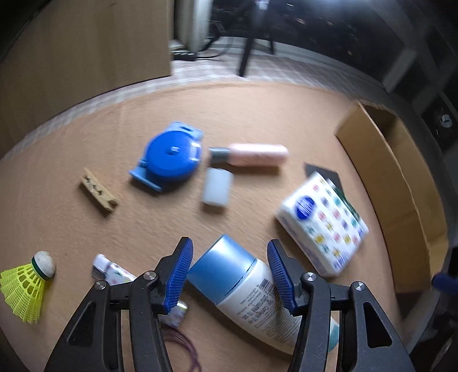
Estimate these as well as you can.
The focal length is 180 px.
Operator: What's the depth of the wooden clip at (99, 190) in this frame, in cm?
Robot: 12.9
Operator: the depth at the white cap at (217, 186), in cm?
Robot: 14.6
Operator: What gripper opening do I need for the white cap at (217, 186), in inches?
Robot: 0.9
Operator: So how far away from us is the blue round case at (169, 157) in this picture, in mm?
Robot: 144
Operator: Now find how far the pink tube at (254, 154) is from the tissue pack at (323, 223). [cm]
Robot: 8.5
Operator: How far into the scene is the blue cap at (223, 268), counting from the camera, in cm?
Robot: 10.5
